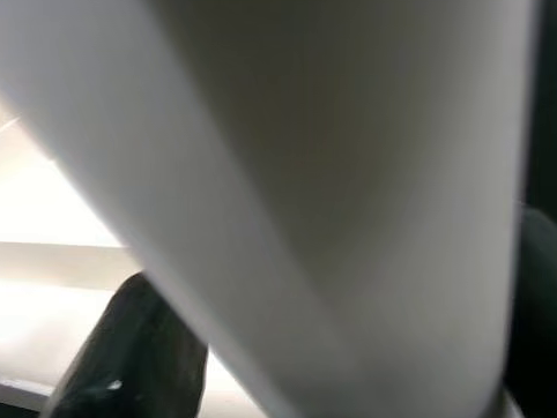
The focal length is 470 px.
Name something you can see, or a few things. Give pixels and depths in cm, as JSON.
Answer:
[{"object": "leg", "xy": [317, 157], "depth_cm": 5.1}]

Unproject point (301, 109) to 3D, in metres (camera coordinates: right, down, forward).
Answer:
(0.002, -0.011, 0.049)

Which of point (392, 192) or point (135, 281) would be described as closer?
point (392, 192)

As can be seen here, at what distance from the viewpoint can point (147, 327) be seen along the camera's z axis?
68 mm

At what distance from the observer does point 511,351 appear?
0.064 meters

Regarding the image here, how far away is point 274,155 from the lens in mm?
51

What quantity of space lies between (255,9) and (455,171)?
31 millimetres

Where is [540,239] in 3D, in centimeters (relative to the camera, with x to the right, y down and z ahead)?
(3.9, 0.5, 6.9)

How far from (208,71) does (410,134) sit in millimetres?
23

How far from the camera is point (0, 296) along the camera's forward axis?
22.7 cm

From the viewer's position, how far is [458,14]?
52 millimetres

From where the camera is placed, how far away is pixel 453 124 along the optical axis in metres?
0.055

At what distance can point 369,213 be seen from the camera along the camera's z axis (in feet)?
0.179

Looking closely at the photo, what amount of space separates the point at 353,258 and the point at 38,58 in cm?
4.4

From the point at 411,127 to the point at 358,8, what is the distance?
0.014 meters

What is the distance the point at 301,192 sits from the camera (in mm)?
53

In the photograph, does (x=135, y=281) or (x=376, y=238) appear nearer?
(x=376, y=238)
